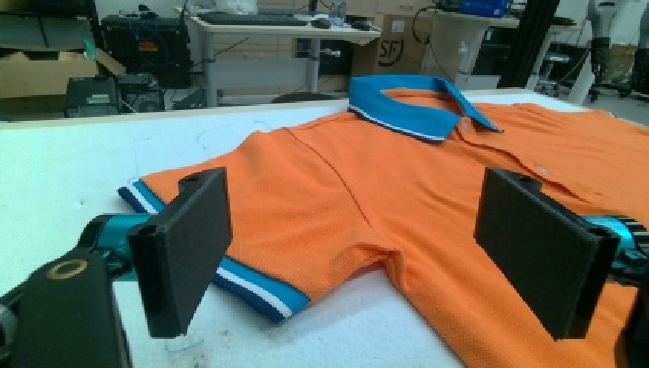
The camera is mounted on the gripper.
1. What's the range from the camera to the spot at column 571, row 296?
I'd say 68 millimeters.
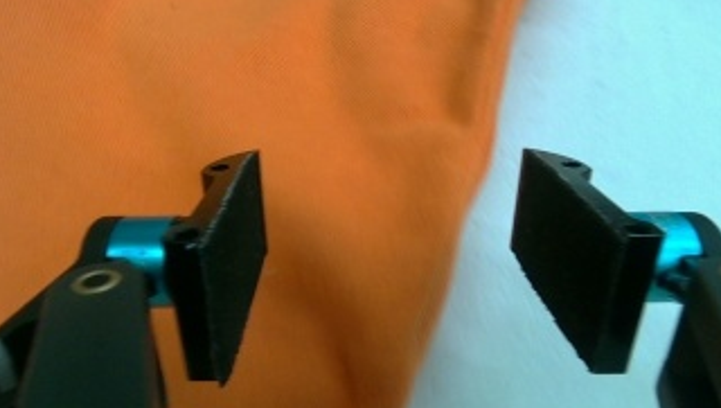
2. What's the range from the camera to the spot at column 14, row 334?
I'd say 61 millimeters.
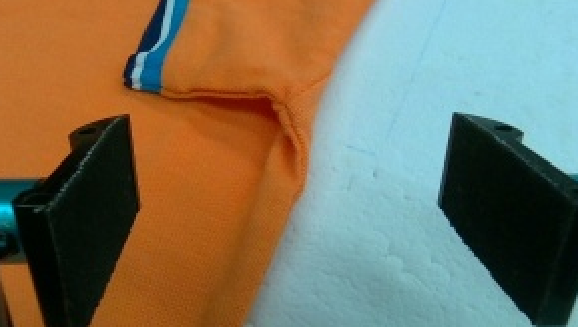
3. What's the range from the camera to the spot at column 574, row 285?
I'd say 80 millimeters.
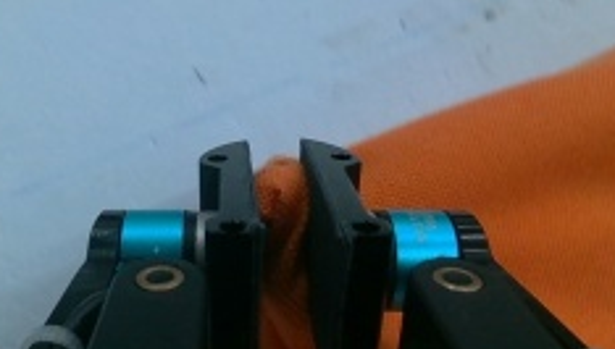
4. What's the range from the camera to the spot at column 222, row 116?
I'd say 139 millimeters.
